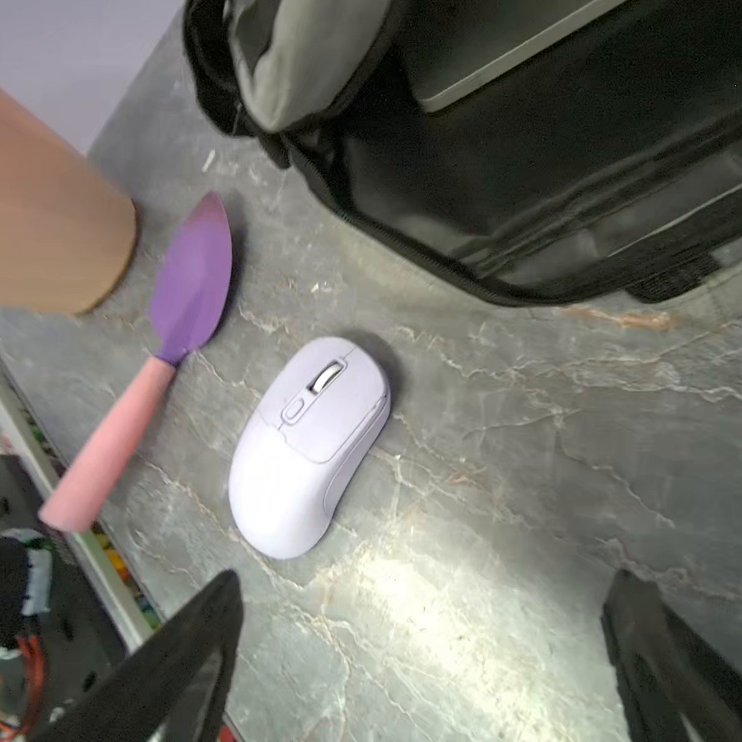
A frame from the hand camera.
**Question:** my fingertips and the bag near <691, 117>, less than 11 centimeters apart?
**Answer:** no

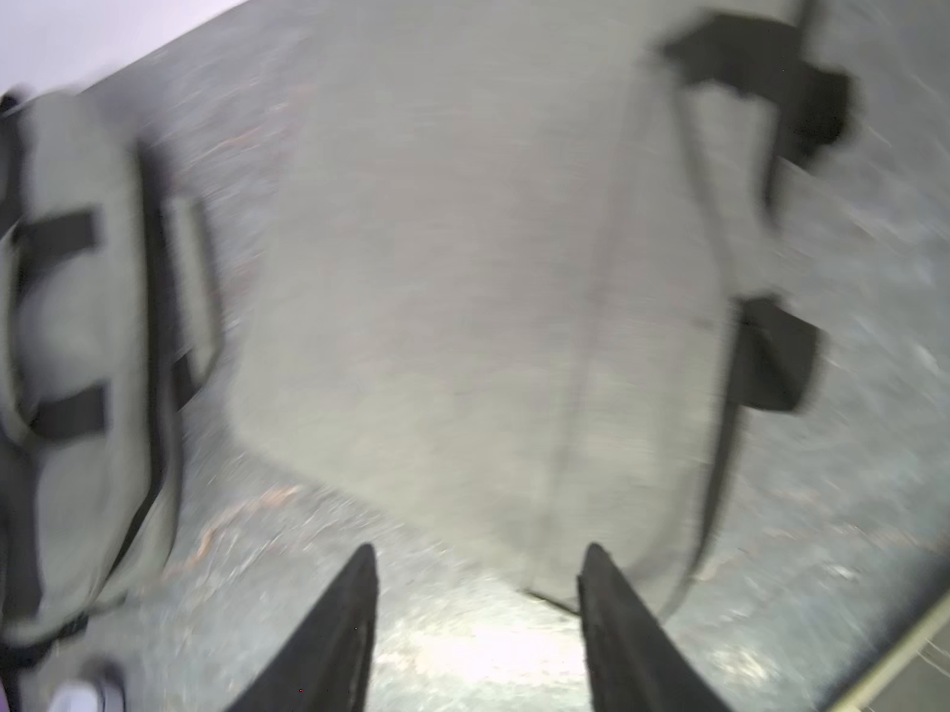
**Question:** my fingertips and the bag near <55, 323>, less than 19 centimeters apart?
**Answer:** no

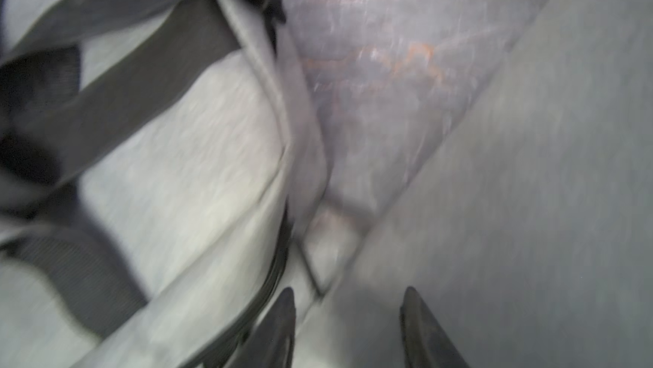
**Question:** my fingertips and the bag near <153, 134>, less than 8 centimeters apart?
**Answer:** no

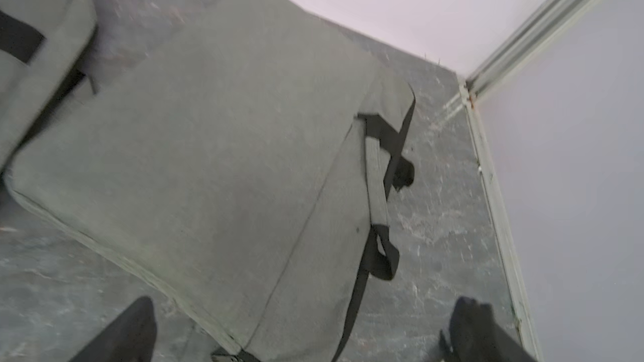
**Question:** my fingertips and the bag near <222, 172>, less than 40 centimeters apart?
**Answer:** yes

